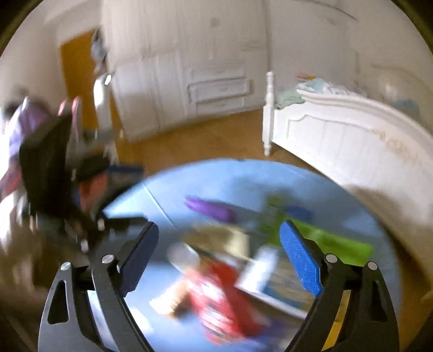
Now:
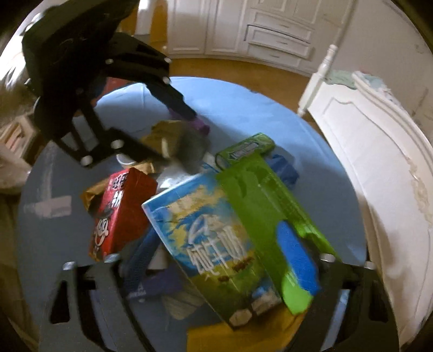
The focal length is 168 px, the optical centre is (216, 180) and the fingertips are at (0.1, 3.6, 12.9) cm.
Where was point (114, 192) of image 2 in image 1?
[206, 289]
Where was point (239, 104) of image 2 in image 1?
[238, 177]
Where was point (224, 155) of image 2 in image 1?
[263, 228]
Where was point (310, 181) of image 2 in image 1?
[318, 209]
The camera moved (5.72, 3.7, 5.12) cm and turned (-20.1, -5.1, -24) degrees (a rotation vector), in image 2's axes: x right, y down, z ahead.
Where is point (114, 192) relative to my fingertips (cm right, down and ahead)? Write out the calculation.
Same point in image 1: (206, 289)
Lens distortion: large, but it has little effect on this depth
With the camera's turn undone = (206, 289) rotated by (20.1, 5.1, 24) degrees = (195, 211)
Parallax in x = 195 − 114 = 81 px
Pixels from centre = 195 − 216 = -21 px
Depth = (focal length × move right − pixels from centre × move ahead) ÷ parallax = (168 × 5.72 − (-21) × 5.12) ÷ 81 = (960.96 − (-107.52)) ÷ 81 = 1068.48 ÷ 81 = 13.2 cm
Right of the camera ≈ -9.4 cm
Down from the camera ≈ 1.1 cm
Offset = (right, down, depth) − fingertips = (-9.4, 1.1, 13.2) − (0.1, 3.6, 12.9) = (-9.5, -2.5, 0.3) cm
Between the fingers? no
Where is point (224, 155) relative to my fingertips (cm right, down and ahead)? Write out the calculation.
Same point in image 1: (263, 228)
Lens distortion: small
With the camera's turn undone = (263, 228) rotated by (20.1, 5.1, 24) degrees = (265, 187)
Parallax in x = 265 − 224 = 41 px
Pixels from centre = 265 − 216 = 49 px
Depth = (focal length × move right − pixels from centre × move ahead) ÷ parallax = (168 × 5.72 − 49 × 5.12) ÷ 41 = (960.96 − 250.88) ÷ 41 = 710.08 ÷ 41 = 17.3 cm
Right of the camera = (x − centre x) × depth ÷ focal length = (224 − 216) × 17.3 ÷ 168 = 0.8 cm
Down from the camera = (y − centre y) × depth ÷ focal length = (155 − 180) × 17.3 ÷ 168 = -2.6 cm
Offset = (right, down, depth) − fingertips = (0.8, -2.6, 17.3) − (0.1, 3.6, 12.9) = (0.7, -6.2, 4.4) cm
Between the fingers? no
